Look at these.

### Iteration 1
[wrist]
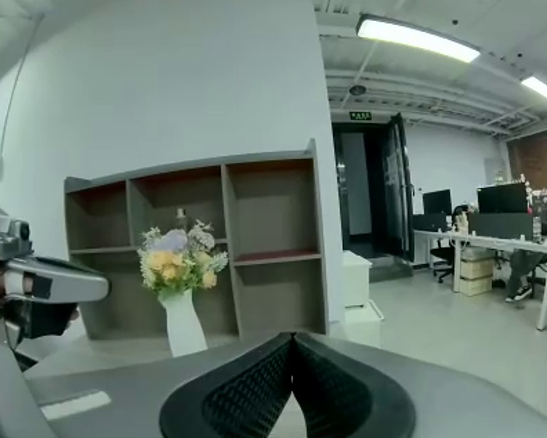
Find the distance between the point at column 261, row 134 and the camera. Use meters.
The z-distance from the camera to the point at column 261, row 134 is 0.68 m.
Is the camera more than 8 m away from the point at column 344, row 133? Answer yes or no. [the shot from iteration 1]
No
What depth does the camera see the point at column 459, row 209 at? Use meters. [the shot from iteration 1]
The estimated depth of the point at column 459, row 209 from the camera is 2.38 m.

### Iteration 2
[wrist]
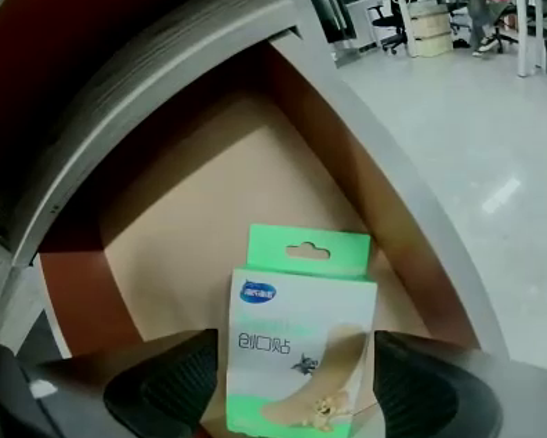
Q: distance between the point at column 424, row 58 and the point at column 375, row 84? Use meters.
A string stretched from the point at column 424, row 58 to the point at column 375, row 84 would measure 0.88 m.
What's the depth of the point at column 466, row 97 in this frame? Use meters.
From where the picture was taken, the point at column 466, row 97 is about 0.87 m away.
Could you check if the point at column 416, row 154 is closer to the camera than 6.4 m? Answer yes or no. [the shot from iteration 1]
Yes
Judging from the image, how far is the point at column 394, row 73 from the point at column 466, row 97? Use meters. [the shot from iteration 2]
A straight line from the point at column 394, row 73 to the point at column 466, row 97 would be 0.87 m long.
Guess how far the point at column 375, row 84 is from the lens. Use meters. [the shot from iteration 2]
The picture puts the point at column 375, row 84 at a depth of 1.50 m.
